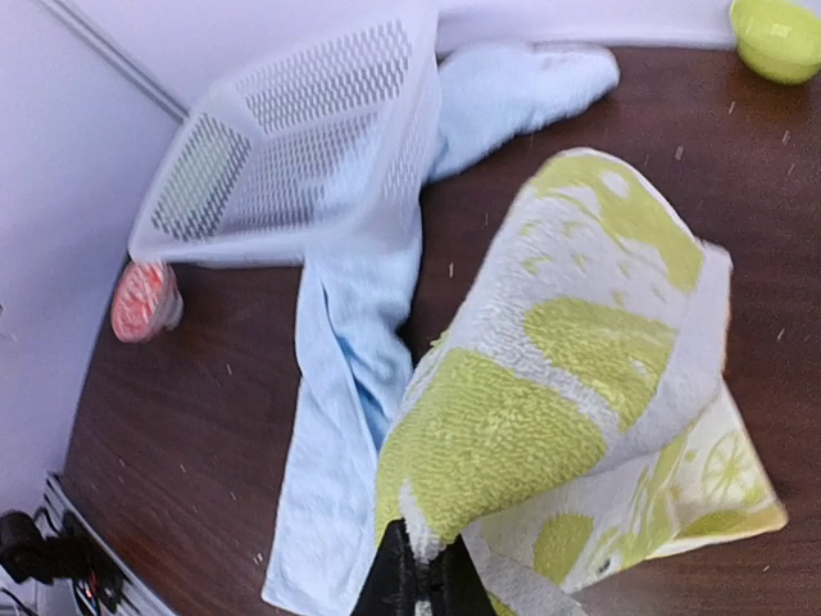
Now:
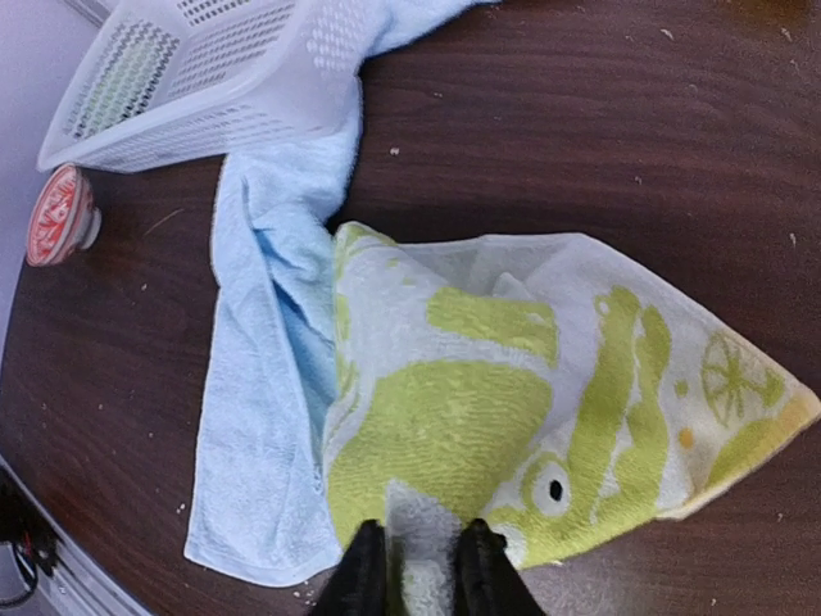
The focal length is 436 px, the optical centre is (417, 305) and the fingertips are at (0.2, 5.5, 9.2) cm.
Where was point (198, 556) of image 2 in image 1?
[273, 598]
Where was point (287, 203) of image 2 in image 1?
[364, 313]
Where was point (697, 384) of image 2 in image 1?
[702, 459]
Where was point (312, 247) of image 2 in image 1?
[387, 353]
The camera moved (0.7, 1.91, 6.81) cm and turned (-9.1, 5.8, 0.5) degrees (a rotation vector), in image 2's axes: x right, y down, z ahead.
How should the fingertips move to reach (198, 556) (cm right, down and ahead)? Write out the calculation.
Match in image 1: (273, 598)
Lens distortion: too large to triangulate
Estimated depth ≈ 25.1 cm
Right of the camera ≈ -15.8 cm
Down from the camera ≈ 18.1 cm
From the fingertips = (right, down, depth) − fingertips = (-15.8, 18.1, 25.1) − (0.2, 5.5, 9.2) = (-16.0, 12.6, 15.9) cm
Between the fingers? no
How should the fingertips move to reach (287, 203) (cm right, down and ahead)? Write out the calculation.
Match in image 1: (364, 313)
Lens distortion: too large to triangulate
Estimated depth ≈ 25.2 cm
Right of the camera ≈ -7.8 cm
Down from the camera ≈ -6.2 cm
From the fingertips = (right, down, depth) − fingertips = (-7.8, -6.2, 25.2) − (0.2, 5.5, 9.2) = (-8.0, -11.7, 16.0) cm
Between the fingers? no
